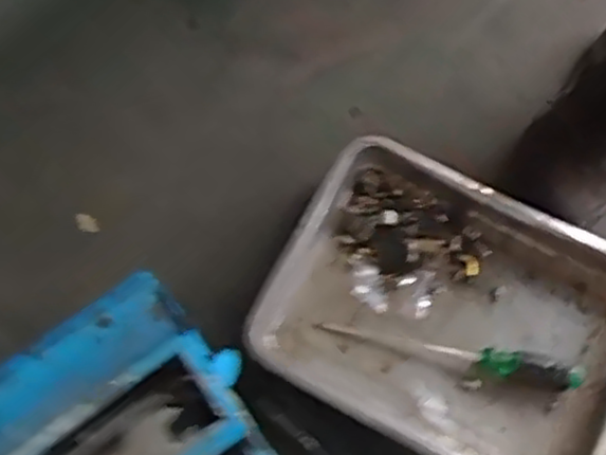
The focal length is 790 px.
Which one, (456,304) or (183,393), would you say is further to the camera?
(456,304)

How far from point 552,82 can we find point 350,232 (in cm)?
30.9

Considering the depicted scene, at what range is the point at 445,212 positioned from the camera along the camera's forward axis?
91.8 cm

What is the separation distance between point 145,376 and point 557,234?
19.31 inches

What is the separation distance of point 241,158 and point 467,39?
317 mm

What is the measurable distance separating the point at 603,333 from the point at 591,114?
244mm

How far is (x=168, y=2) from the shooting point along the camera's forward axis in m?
1.00

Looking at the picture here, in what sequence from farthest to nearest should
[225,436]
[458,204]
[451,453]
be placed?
[458,204], [451,453], [225,436]

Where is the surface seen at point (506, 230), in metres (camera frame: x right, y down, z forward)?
(0.235, 0.003, 0.910)

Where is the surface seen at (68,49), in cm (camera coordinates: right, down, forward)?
(-29.5, -22.4, 99.2)

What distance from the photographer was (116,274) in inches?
36.33

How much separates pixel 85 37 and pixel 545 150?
1.902 feet

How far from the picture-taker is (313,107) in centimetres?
96.1

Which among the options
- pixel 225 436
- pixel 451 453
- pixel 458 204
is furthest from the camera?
pixel 458 204

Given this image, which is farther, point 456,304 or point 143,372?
point 456,304

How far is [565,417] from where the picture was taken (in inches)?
33.32

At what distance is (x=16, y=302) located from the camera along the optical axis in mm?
913

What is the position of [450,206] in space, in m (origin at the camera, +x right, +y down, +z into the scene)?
(0.172, -0.024, 0.920)

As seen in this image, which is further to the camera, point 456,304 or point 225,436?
point 456,304

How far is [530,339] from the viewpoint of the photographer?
0.87m

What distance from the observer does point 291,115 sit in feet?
3.14

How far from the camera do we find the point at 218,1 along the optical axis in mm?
999

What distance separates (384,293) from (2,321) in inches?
17.14
